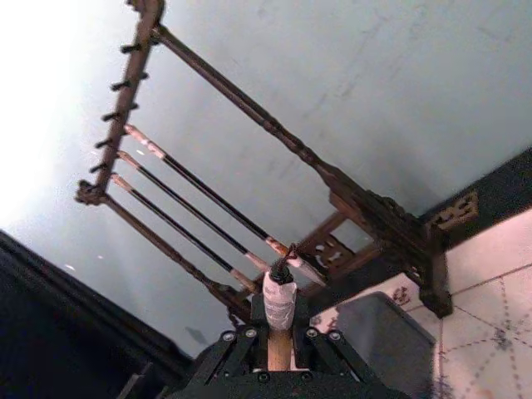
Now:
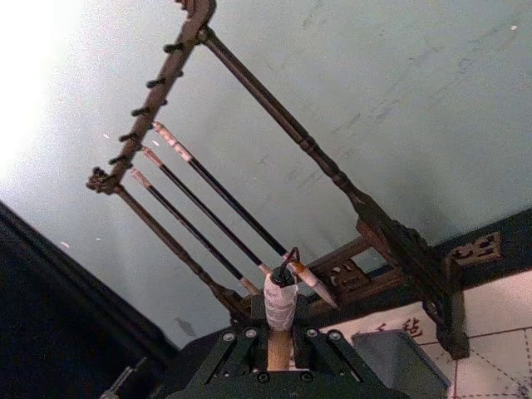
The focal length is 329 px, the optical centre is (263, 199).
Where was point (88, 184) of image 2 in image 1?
[76, 198]
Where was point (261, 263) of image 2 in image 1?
[247, 251]
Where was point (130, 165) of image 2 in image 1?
[113, 173]
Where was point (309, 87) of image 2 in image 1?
[274, 74]
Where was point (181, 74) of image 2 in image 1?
[145, 76]
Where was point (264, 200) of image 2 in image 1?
[250, 194]
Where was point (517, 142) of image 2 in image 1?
[479, 100]
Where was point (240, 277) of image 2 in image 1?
[230, 269]
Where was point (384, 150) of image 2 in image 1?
[355, 127]
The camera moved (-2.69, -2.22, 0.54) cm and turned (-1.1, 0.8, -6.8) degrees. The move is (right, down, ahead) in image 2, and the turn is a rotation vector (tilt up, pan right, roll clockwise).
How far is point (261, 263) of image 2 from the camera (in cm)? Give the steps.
Match in image 1: (247, 251)
Lens distortion: small
Without the rotation = (247, 251) rotated by (1.1, -0.8, 6.8) degrees = (237, 242)
Parallax in x = 237 - 261 = -24 px
Pixels from centre = 237 - 263 = -26 px
Depth = (focal length * move right - pixels from centre * move ahead) / parallax = (329 * (-2.69) - (-26) * 0.54) / (-24) = (-885.01 - (-14.04)) / (-24) = -870.97 / (-24) = 36.3 cm
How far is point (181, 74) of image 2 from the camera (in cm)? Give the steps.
Match in image 1: (145, 76)
Lens distortion: small
Without the rotation = (145, 76) rotated by (1.1, -0.8, 6.8) degrees = (155, 55)
Parallax in x = 155 - 181 = -26 px
Pixels from centre = 155 - 263 = -108 px
Depth = (focal length * move right - pixels from centre * move ahead) / parallax = (329 * (-2.69) - (-108) * 0.54) / (-26) = (-885.01 - (-58.32)) / (-26) = -826.69 / (-26) = 31.8 cm
